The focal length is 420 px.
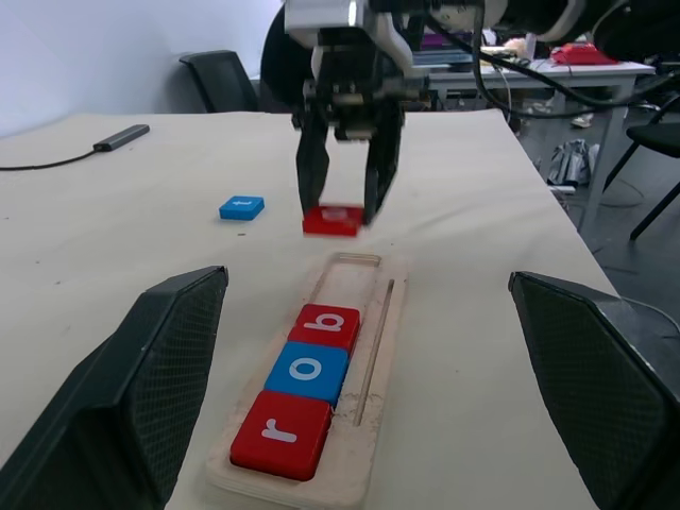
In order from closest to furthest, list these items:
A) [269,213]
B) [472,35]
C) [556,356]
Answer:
[556,356] < [472,35] < [269,213]

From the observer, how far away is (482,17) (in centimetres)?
25.8

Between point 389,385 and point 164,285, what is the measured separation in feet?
0.431

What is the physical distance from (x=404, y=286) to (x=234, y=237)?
0.469 ft

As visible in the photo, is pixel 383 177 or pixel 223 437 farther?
pixel 383 177

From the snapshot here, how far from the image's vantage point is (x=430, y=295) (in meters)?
0.245

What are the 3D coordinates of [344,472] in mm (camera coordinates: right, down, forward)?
(1, 74, 144)

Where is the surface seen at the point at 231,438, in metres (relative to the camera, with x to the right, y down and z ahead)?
(-0.042, 0.069, 0.159)

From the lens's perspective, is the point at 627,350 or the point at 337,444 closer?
the point at 627,350

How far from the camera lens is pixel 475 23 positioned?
25.7cm

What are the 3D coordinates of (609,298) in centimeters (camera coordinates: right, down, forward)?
(4.8, 0.7, 7.6)

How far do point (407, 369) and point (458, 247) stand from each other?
0.121 metres

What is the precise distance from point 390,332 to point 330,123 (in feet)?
0.455

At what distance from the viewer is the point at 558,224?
324 millimetres

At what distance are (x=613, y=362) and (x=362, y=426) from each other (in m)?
0.112

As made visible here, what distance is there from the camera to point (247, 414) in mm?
168

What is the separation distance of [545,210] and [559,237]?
0.157ft

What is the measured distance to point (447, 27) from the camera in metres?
0.255

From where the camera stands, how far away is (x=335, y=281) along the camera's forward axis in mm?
258

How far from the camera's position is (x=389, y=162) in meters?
0.261

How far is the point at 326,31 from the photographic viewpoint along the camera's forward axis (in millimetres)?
216

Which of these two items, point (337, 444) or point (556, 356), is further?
point (337, 444)

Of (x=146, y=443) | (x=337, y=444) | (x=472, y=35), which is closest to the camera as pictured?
(x=146, y=443)
